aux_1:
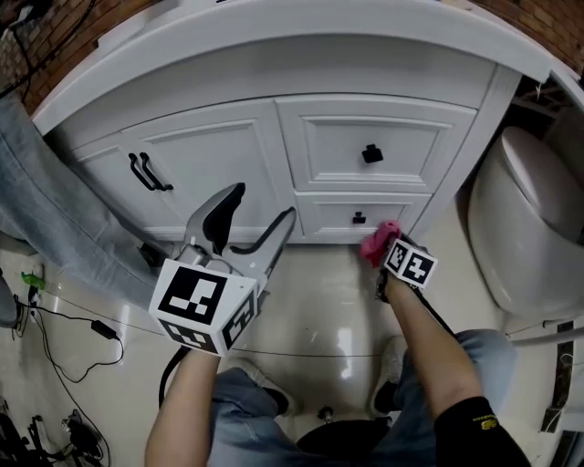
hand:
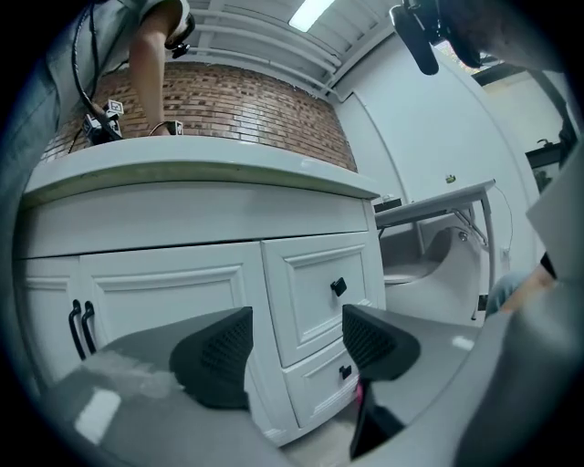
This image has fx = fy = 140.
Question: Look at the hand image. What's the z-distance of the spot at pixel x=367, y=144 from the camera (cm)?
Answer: around 110.9 cm

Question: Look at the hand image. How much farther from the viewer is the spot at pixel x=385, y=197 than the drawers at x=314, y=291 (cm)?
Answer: around 59.2 cm

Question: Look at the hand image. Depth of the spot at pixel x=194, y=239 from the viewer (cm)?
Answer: around 16.3 cm

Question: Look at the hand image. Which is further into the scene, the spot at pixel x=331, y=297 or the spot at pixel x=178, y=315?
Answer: the spot at pixel x=331, y=297

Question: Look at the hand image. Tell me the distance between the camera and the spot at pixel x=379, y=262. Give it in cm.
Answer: around 36.0 cm

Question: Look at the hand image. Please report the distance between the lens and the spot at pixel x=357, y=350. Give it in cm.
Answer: around 6.3 cm

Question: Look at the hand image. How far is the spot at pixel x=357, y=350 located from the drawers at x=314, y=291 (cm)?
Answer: around 18.2 cm

